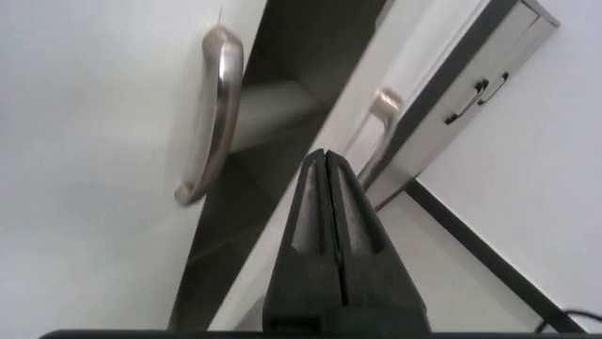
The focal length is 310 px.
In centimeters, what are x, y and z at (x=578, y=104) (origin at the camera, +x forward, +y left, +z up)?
(79.7, -73.5, 17.3)

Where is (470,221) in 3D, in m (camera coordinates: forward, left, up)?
(1.075, -0.607, -0.180)

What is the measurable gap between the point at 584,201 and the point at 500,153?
24.9 centimetres

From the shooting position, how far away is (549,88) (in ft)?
2.692

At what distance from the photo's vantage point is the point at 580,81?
0.779m

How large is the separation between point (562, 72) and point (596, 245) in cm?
51.2

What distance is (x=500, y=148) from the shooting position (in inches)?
36.98

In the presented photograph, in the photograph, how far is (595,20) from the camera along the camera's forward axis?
2.394ft

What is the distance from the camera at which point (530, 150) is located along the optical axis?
35.24 inches

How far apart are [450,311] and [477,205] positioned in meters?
0.363

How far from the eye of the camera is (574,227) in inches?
35.07

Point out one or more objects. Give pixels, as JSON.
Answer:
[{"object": "pale shelf", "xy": [273, 99]}]

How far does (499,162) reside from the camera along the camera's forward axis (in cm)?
95.6

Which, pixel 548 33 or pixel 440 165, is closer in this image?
pixel 548 33

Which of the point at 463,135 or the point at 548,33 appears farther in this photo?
the point at 463,135

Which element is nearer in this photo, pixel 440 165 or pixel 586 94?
pixel 586 94

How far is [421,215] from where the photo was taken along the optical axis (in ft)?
3.789

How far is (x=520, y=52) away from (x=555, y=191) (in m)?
0.469
